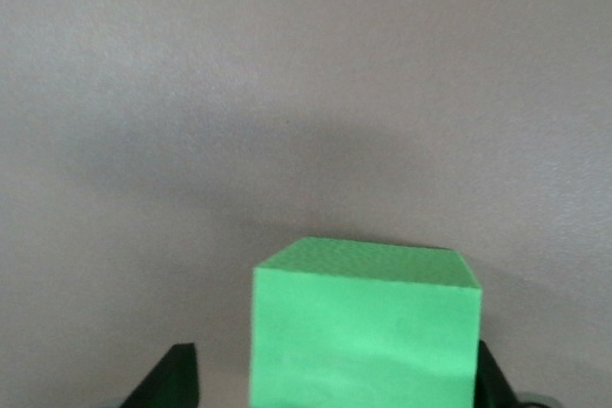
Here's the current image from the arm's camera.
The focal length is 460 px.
Distance, please: fingertips to the green block at (362, 354).
5.2 cm
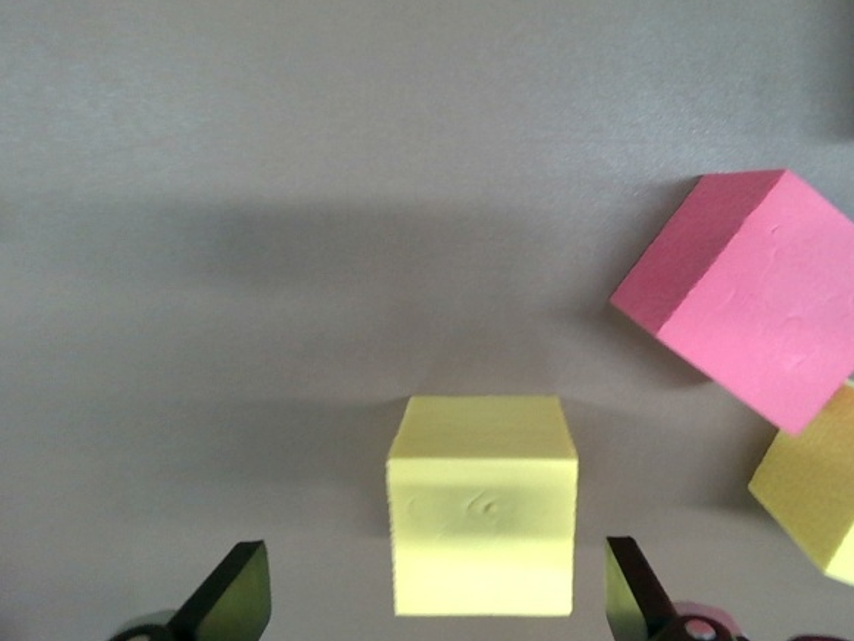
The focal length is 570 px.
Distance, please: fingertips to the red-pink block at (769, 295).
12.2 cm
